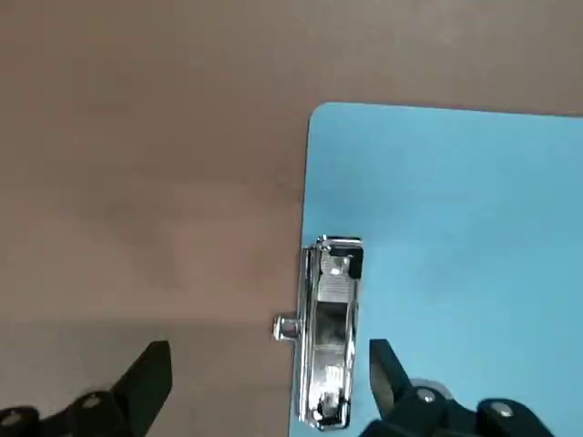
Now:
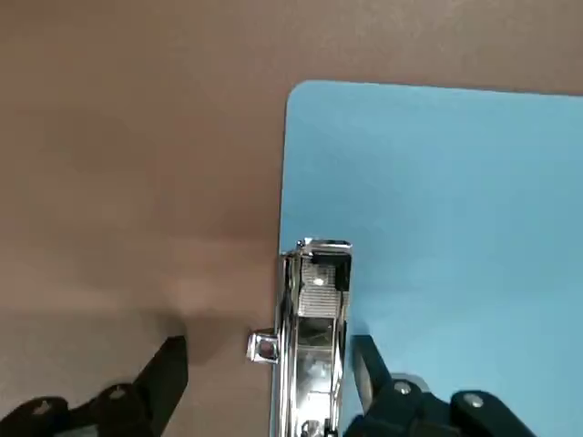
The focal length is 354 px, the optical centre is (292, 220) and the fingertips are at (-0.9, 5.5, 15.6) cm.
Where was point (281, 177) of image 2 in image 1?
[303, 183]
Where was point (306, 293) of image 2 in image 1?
[324, 281]
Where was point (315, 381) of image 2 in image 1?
[331, 358]
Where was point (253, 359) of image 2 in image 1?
[277, 338]
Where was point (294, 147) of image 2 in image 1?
[316, 158]
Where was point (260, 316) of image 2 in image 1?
[283, 301]
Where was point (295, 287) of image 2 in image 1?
[315, 275]
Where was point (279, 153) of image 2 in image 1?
[301, 163]
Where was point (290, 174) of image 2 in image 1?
[311, 181]
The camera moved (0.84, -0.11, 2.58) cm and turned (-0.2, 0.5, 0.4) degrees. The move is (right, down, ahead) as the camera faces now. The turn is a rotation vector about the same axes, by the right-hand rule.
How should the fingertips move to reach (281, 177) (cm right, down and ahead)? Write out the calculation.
Match in image 1: (303, 183)
Lens distortion: small
With the camera's turn undone = (303, 183) rotated by (0.2, -0.5, -0.4) degrees = (300, 182)
Shift in x = 300 - 281 = 19 px
Pixels from centre = 300 - 292 = 8 px
Depth = (focal length * move right - pixels from centre * move ahead) / shift = (354 * 0.84 - 8 * 2.58) / 19 = (297.36 - 20.64) / 19 = 276.72 / 19 = 14.6 cm
Right of the camera = (x - centre x) * depth / focal length = (281 - 292) * 14.6 / 354 = -0.5 cm
Down from the camera = (y - centre y) * depth / focal length = (177 - 220) * 14.6 / 354 = -1.8 cm
From the fingertips = (right, down, depth) - fingertips = (-0.5, -1.8, 14.6) - (-0.9, 5.5, 15.6) = (0.4, -7.3, -1.0) cm
If I closed now, would that point be between the fingertips? no
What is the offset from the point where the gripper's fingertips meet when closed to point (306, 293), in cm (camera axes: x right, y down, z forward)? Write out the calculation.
Match in image 1: (324, 281)
Lens distortion: small
With the camera's turn undone = (324, 281) rotated by (0.2, -0.5, -0.4) degrees = (321, 279)
Shift in x = 321 - 306 = 15 px
Pixels from centre = 321 - 292 = 29 px
Depth = (focal length * move right - pixels from centre * move ahead) / shift = (354 * 0.84 - 29 * 2.58) / 15 = (297.36 - 74.82) / 15 = 222.54 / 15 = 14.8 cm
Right of the camera = (x - centre x) * depth / focal length = (306 - 292) * 14.8 / 354 = 0.6 cm
Down from the camera = (y - centre y) * depth / focal length = (293 - 220) * 14.8 / 354 = 3.1 cm
From the fingertips = (right, down, depth) - fingertips = (0.6, 3.1, 14.8) - (-0.9, 5.5, 15.6) = (1.5, -2.4, -0.8) cm
If I closed now, would that point be between the fingertips? no
